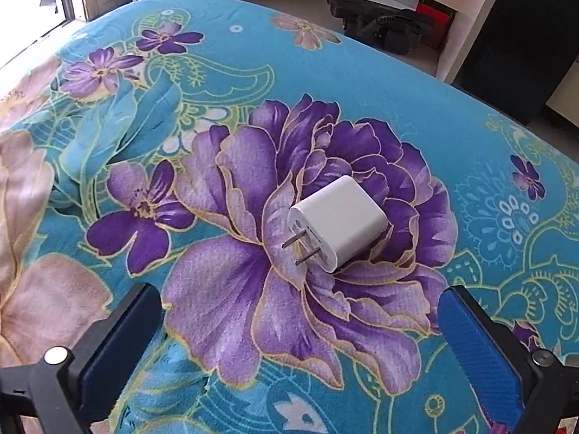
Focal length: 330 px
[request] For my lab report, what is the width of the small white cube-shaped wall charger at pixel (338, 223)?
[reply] Approx. 2.2 inches
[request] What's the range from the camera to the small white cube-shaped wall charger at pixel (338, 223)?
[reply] Approx. 7.1 inches
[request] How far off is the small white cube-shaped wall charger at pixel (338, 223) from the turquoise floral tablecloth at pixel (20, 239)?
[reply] Approx. 7.8 inches
